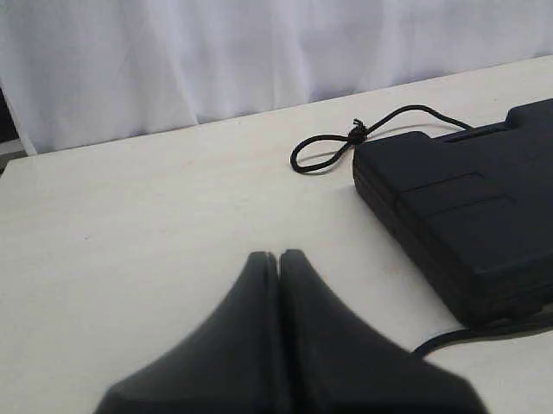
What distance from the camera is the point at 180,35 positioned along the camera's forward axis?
0.597 metres

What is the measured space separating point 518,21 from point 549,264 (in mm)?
592

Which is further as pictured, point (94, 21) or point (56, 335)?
point (94, 21)

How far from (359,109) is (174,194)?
0.321 m

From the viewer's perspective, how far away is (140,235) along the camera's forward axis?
17.47 inches

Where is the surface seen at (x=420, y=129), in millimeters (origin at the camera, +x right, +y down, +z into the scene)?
(198, -79, 580)

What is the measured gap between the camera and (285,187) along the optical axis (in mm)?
492

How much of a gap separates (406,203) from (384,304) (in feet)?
0.273

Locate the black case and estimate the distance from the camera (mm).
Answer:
(467, 208), 334 mm

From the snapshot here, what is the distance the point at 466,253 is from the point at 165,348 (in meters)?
0.228

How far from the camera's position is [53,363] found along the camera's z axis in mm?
321

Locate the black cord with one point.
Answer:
[415,107]

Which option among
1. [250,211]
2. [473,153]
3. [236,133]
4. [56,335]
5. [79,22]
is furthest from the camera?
[236,133]

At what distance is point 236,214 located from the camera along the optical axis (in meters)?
0.458

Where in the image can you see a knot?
[356,131]

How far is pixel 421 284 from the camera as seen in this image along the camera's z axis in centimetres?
34.8

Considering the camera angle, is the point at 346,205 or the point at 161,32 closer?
the point at 346,205

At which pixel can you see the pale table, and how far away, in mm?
(130, 224), 462 mm

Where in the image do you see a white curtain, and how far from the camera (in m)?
[217,52], 0.624 m

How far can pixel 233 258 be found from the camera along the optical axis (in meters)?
0.399

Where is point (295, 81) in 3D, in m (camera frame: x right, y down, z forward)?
(0.033, -0.170, 0.679)

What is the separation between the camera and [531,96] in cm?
63.4
